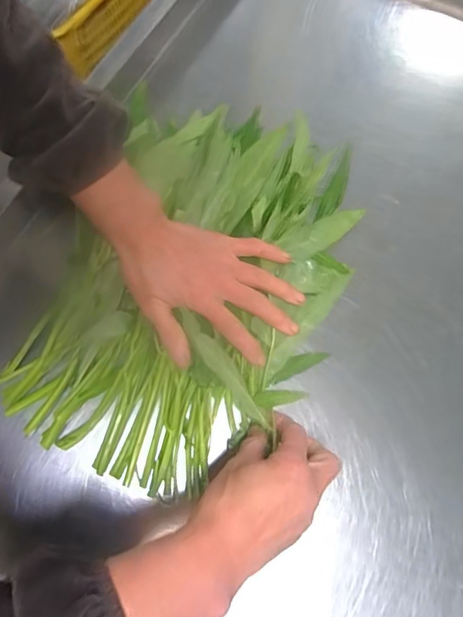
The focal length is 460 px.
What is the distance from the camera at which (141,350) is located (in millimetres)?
399

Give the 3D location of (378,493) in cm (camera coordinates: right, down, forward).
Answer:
(12.9, 16.4, 42.4)

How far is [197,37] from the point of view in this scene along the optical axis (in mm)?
527

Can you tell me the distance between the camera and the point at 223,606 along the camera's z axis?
0.938 ft

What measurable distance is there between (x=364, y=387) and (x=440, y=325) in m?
0.101

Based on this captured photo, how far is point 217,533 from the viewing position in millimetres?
298

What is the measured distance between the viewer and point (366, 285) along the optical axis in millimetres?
467

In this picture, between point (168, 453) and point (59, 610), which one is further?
point (168, 453)

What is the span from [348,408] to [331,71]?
0.382m

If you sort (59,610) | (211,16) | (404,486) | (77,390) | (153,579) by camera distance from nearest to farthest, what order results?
1. (59,610)
2. (153,579)
3. (77,390)
4. (404,486)
5. (211,16)

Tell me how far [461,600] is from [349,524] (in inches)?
4.27

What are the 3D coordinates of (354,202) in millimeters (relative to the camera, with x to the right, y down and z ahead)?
(125, -110, 478)

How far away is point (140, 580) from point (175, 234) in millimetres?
257

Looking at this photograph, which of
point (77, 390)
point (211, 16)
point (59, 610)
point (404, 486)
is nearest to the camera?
point (59, 610)

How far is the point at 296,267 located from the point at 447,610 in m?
0.319

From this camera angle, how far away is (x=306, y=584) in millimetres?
399

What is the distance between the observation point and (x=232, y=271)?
1.315 ft

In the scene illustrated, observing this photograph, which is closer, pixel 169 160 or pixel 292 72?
pixel 169 160

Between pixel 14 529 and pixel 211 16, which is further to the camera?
pixel 211 16

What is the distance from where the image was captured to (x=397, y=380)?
1.480 ft

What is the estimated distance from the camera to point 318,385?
436 millimetres

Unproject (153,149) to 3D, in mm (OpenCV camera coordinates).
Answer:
(-77, -155, 436)

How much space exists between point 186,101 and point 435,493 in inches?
18.58
